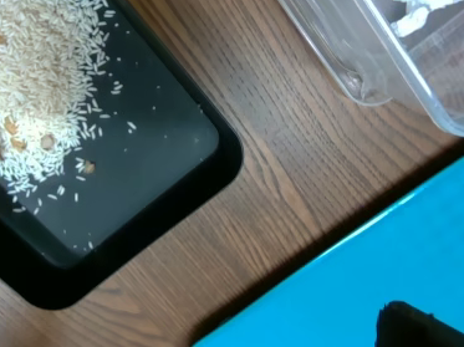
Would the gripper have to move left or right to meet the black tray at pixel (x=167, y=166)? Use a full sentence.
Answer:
In this image, the black tray at pixel (x=167, y=166) sits on the gripper's left.
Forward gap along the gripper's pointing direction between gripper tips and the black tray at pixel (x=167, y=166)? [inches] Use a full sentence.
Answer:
Measured along the approach axis, the fingertips are short of the black tray at pixel (x=167, y=166) by 7.8 in.
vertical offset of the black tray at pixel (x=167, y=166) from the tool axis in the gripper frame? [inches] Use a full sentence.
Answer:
The up/down move of the end effector in its own frame that lines it up with the black tray at pixel (x=167, y=166) is 2.1 in down.
